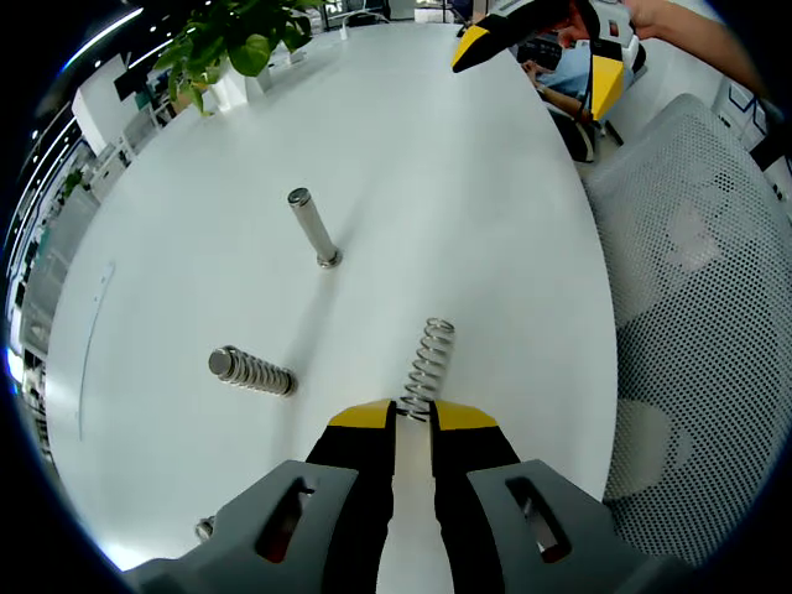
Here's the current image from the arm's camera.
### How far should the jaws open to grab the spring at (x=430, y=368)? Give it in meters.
0.018 meters.

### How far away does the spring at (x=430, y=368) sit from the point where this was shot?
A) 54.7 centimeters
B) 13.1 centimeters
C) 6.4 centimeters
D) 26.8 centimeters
B)

